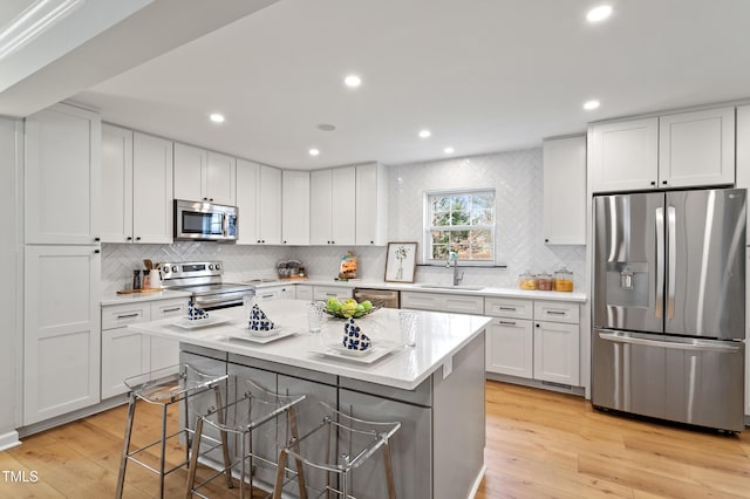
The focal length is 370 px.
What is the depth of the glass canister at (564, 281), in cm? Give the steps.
Edges: (563, 267), (563, 292)
Real size ≈ 26.6 cm
Size in the image = 292 − 267 = 25 px
Depth = focal length × real size / size in the image = 370 × 26.6 / 25 = 393.7 cm
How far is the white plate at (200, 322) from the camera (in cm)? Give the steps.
Edges: (171, 323), (230, 322)
Real size ≈ 34.0 cm
Size in the image = √((230 − 171)² + (323 − 322)²) = 59 px
Depth = focal length × real size / size in the image = 370 × 34.0 / 59 = 213.2 cm
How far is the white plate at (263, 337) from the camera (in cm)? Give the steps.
Edges: (227, 336), (296, 334)
Real size ≈ 34.4 cm
Size in the image = √((296 − 227)² + (336 − 334)²) = 69 px
Depth = focal length × real size / size in the image = 370 × 34.4 / 69 = 184.5 cm
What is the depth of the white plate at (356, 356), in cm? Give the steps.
Edges: (314, 352), (397, 349)
Real size ≈ 34.8 cm
Size in the image = √((397 − 314)² + (352 − 349)²) = 83 px
Depth = focal length × real size / size in the image = 370 × 34.8 / 83 = 155.1 cm
